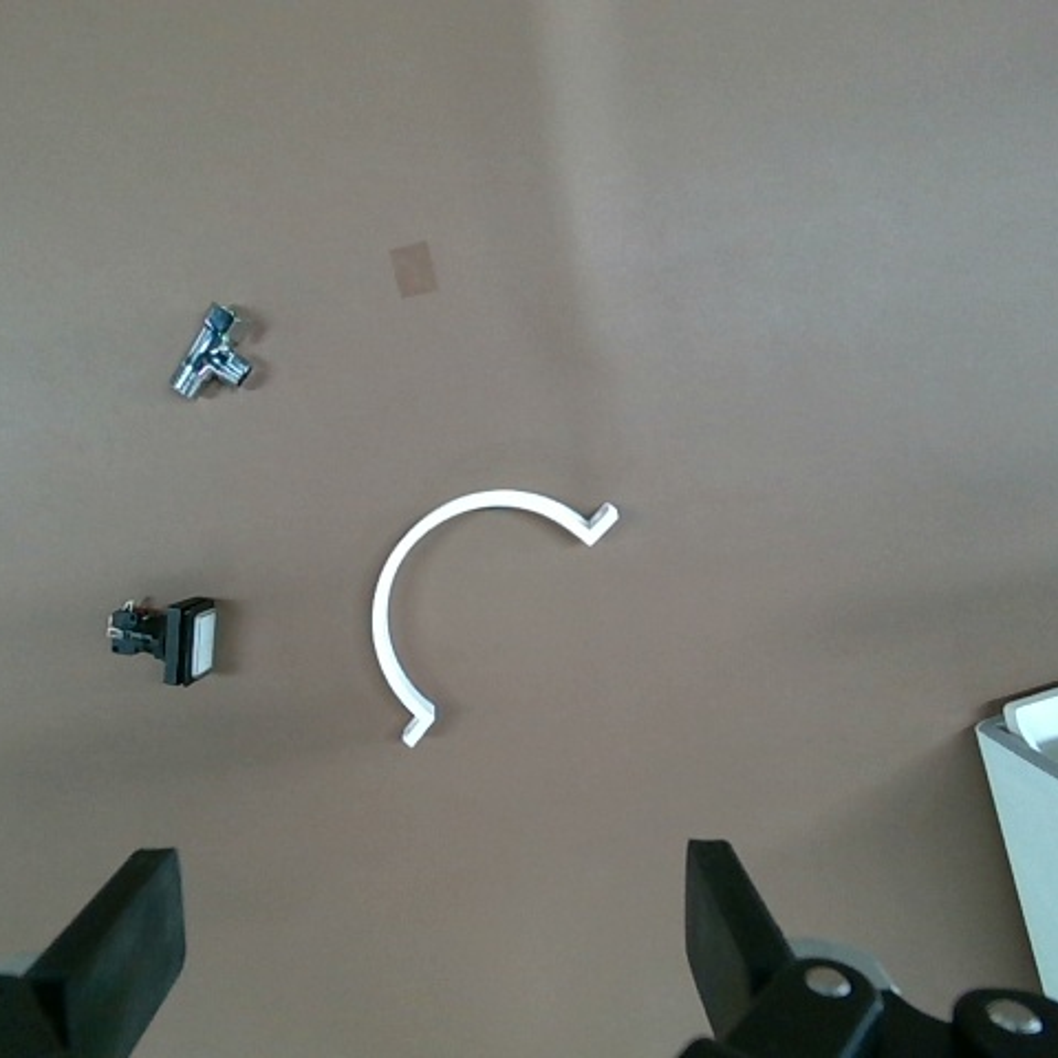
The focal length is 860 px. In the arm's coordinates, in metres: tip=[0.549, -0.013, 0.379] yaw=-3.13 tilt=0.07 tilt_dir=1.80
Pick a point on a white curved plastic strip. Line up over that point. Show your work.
White curved plastic strip: at (589, 530)
Spot straight below the gripper: (466, 540)
Offset right in the picture ≈ 0.077 m
Offset up in the picture ≈ 0.007 m
Picture right, in the arm's axes = (cos(yaw), sin(yaw)) = (cos(-3.13), sin(-3.13)) = (-1.000, -0.012)
Picture up, in the arm's axes = (-sin(yaw), cos(yaw)) = (0.012, -1.000)
Move = offset right × picture right + offset up × picture up = 0.077 × (-1.000, -0.012) + 0.007 × (0.012, -1.000) = (-0.077, -0.008) m
New position = tip + move = (0.549, -0.013) + (-0.077, -0.008) = (0.472, -0.021) m
Length of the move = √((-0.077)² + (-0.008)²) = 0.077 m
Lined up before moving (within 0.02 m)? 0.077 ≥ 0.02, so no
